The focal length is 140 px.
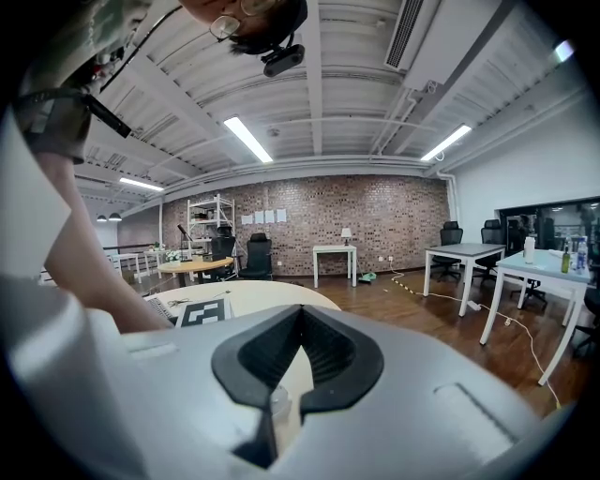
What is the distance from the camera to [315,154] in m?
2.653

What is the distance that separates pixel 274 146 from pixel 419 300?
12.570ft

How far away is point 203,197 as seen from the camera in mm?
3421

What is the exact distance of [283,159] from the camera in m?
2.613

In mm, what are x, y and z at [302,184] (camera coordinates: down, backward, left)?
(-1143, -3123, 40)

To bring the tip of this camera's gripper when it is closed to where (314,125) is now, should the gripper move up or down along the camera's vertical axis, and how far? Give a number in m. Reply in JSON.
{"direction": "up", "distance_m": 1.682}

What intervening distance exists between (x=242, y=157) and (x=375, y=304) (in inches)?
145.83

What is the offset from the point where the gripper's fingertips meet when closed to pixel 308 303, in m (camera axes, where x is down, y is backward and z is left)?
(0.251, -0.473, -0.028)

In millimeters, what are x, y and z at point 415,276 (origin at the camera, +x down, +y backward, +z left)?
(914, -2523, -2422)

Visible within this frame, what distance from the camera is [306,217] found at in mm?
3119

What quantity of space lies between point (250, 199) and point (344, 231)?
7.567 ft

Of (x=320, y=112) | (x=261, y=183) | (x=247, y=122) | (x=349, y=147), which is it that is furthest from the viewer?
(x=261, y=183)

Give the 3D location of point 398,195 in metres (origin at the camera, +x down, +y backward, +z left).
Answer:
(-0.908, -2.894, -2.229)

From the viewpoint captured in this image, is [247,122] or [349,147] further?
[349,147]

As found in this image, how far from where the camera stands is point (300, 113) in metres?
1.842

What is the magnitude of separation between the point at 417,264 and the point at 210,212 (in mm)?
5361

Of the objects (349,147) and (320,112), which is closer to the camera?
(320,112)

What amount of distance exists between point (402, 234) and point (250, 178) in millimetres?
3852

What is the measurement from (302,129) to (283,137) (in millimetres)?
406

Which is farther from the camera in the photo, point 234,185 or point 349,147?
point 234,185

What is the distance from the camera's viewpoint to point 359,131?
2202 millimetres

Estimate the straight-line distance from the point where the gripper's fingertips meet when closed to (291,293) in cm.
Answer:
64.8

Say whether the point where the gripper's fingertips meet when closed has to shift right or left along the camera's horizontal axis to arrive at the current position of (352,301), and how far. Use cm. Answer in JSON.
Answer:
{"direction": "right", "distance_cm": 74.7}

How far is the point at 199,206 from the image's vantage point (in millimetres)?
2923

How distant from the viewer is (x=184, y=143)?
6.636 feet

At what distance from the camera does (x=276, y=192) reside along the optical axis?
318.9cm

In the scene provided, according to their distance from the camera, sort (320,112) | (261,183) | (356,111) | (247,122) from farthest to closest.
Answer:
(261,183)
(247,122)
(356,111)
(320,112)
